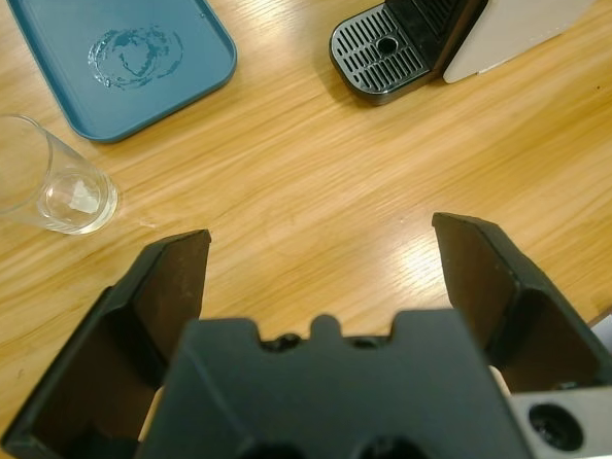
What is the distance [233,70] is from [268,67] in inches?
1.38

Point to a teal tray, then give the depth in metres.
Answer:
[120,60], 0.316 metres

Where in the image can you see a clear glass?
[43, 177]

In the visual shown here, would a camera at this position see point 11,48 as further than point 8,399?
Yes

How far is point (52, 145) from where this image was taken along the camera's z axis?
0.213 meters

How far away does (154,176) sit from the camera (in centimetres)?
29.5

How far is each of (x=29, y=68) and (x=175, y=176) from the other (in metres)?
0.188

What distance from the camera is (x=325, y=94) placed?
1.038 ft

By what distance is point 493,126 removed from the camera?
1.031 feet

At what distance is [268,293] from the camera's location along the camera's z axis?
27.5 centimetres

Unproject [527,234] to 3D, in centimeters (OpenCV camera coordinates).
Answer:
(21.6, 0.4, 29.2)

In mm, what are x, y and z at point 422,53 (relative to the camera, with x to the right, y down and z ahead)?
(109, -164, 294)

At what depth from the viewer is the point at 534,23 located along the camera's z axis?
279 mm

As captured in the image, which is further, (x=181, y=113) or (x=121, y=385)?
(x=181, y=113)

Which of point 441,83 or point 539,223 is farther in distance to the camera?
point 441,83

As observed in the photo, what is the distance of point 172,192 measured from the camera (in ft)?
0.959

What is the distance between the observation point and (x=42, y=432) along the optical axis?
5.2cm

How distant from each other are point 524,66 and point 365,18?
0.181m

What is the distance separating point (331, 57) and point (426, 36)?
86mm
